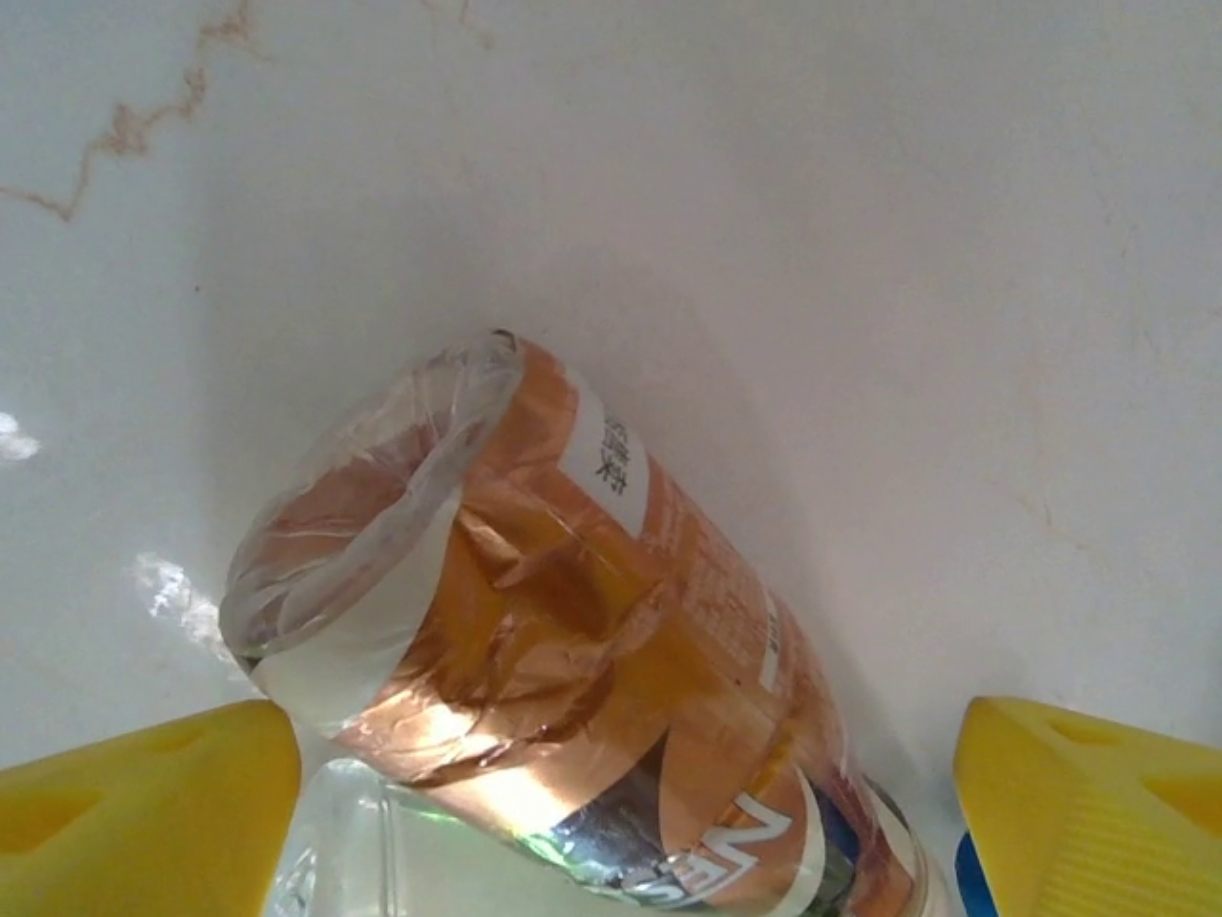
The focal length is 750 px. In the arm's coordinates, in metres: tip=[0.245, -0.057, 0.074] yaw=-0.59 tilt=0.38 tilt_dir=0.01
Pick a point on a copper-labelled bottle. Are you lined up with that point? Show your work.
Copper-labelled bottle: at (571, 648)
Spot straight below the gripper: (624, 736)
Error right in the picture ≈ -0.008 m
Error up in the picture ≈ 0.016 m
Picture right, in the arm's axes = (cos(yaw), sin(yaw)) = (cos(-0.59), sin(-0.59)) = (0.831, -0.556)
Picture up, in the arm's axes = (-sin(yaw), cos(yaw)) = (0.556, 0.831)
Move = error right × picture right + error up × picture up = -0.008 × (0.831, -0.556) + 0.016 × (0.556, 0.831) = (0.002, 0.018) m
Target = tip + move = (0.245, -0.057) + (0.002, 0.018) = (0.247, -0.039) m
Distance to move = √(0.002² + 0.018²) = 0.018 m
Lined up (within 0.02 m)? 0.018 < 0.02, so yes
